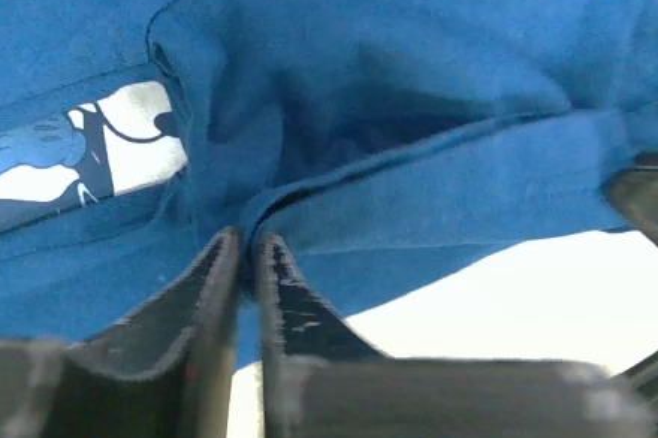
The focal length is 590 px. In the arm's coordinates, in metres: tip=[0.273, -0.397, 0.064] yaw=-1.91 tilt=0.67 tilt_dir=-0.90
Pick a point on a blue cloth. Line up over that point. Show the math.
Blue cloth: at (416, 26)
Where the gripper would land: (217, 207)
Gap right in the image ≈ 0.069 m
Gap up in the image ≈ 0.051 m
Image right, in the arm's axes = (cos(yaw), sin(yaw)) = (cos(-1.91), sin(-1.91)) = (-0.333, -0.943)
Image up, in the arm's axes = (-sin(yaw), cos(yaw)) = (0.943, -0.333)
Move = gap right · image right + gap up · image up = 0.069 · (-0.333, -0.943) + 0.051 · (0.943, -0.333) = (0.025, -0.082) m
New position = tip + move = (0.273, -0.397) + (0.025, -0.082) = (0.298, -0.479) m
Distance to move = √(0.025² + (-0.082)²) = 0.086 m
Lined up before moving (within 0.02 m)? 0.086 ≥ 0.02, so no
